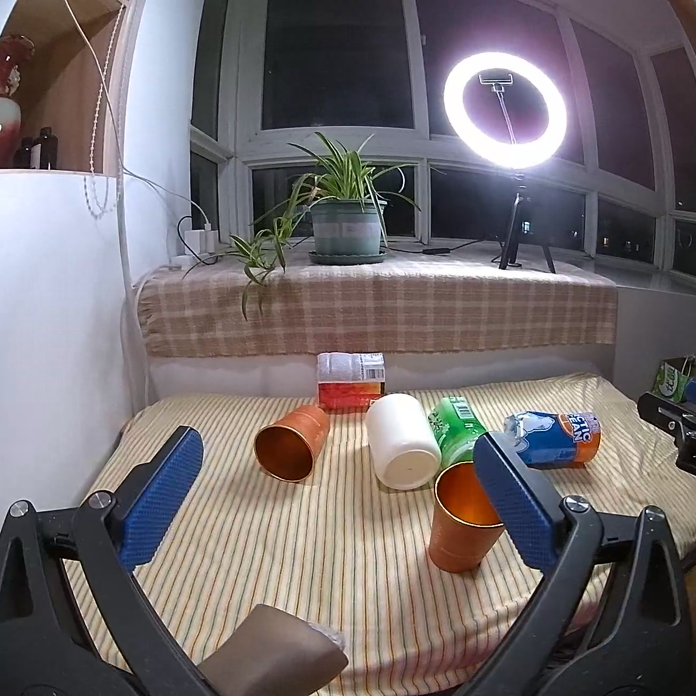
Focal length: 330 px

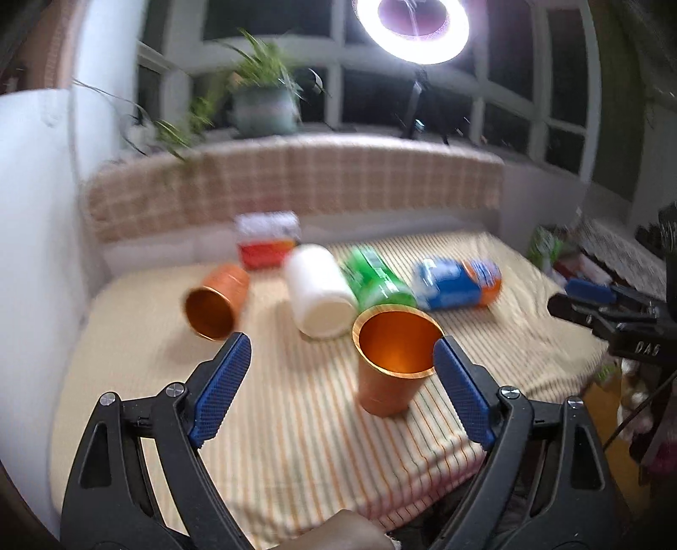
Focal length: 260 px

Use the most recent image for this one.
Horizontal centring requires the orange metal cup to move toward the right.
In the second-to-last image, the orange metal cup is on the right.
